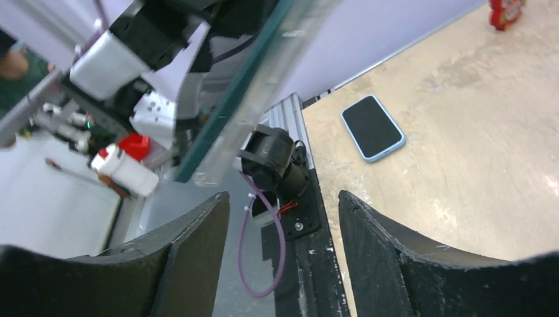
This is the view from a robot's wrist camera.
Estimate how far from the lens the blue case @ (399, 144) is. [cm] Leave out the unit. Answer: 46.8
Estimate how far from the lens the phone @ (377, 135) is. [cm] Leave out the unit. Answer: 50.3
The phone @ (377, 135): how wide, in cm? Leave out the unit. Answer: 7.7
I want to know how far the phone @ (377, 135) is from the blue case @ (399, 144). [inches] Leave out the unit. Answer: 1.8
